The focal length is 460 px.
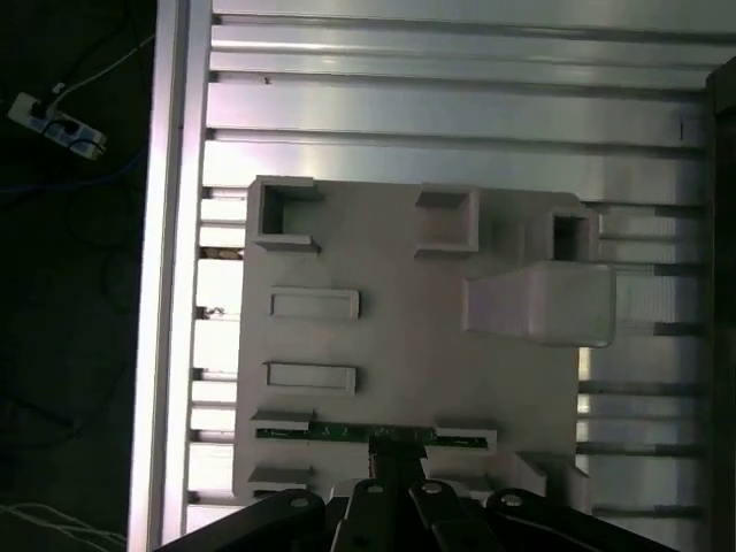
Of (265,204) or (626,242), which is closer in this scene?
(265,204)

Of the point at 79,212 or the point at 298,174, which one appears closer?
the point at 298,174

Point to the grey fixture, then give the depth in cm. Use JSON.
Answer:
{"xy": [404, 322], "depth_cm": 29.0}

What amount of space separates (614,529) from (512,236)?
213 millimetres

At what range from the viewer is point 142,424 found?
293 mm

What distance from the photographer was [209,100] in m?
0.30

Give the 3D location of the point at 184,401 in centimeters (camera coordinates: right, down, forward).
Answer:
(-11.8, 7.7, 29.5)

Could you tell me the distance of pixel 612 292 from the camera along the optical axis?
0.503 ft

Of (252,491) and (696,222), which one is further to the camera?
(696,222)

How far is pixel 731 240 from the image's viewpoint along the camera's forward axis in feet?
0.92

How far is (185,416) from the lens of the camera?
0.29m

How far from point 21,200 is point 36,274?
0.613ft

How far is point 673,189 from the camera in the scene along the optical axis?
11.85 inches

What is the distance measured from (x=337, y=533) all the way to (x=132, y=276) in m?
1.17

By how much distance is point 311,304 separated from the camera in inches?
11.08

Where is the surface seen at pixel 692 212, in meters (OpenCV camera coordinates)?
(0.219, -0.047, 0.302)

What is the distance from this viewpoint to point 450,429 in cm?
26.5

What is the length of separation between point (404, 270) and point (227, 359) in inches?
5.06
